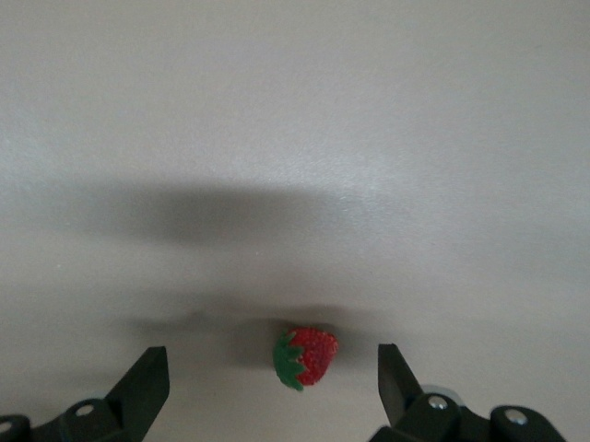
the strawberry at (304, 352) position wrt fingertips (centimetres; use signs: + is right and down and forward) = (+1, +1, +2)
